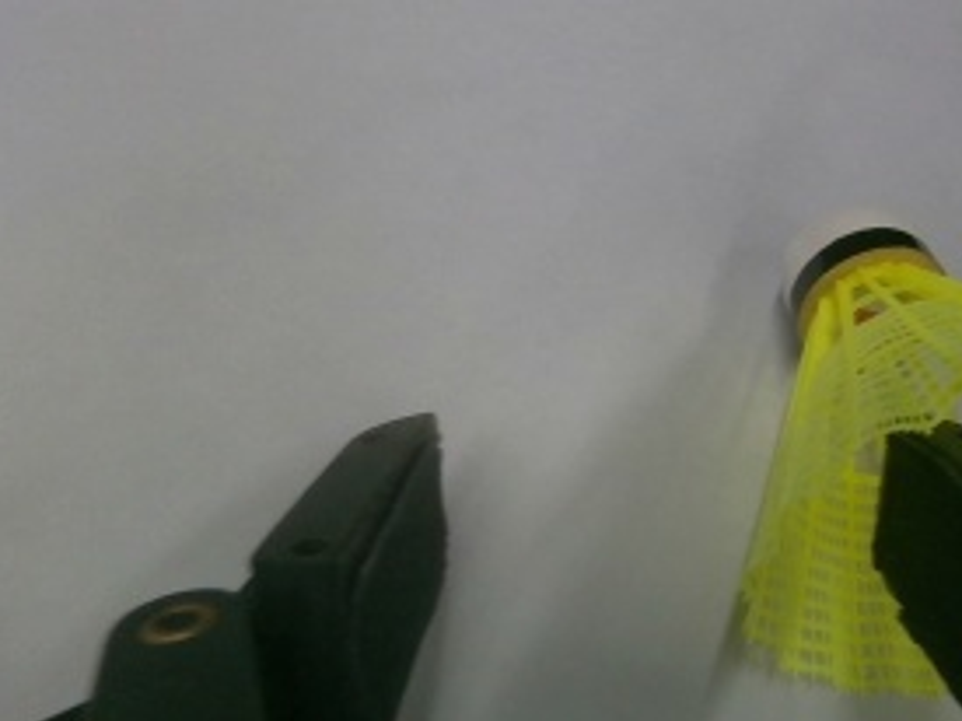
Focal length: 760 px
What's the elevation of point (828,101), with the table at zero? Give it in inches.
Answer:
0.0 inches
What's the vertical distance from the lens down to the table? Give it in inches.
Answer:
4.2 inches
